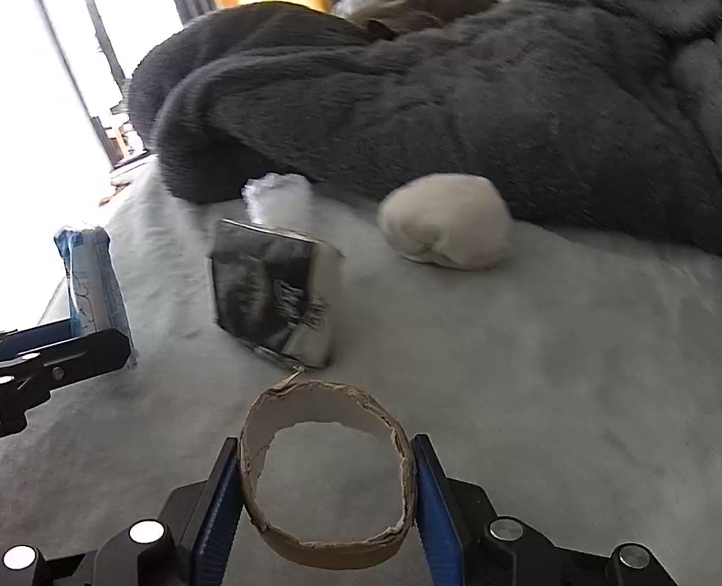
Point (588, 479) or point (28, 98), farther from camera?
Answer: Point (28, 98).
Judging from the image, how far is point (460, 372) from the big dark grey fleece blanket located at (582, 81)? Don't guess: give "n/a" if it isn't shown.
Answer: 20.1 cm.
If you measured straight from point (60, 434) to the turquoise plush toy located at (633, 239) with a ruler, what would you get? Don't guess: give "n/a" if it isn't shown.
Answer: n/a
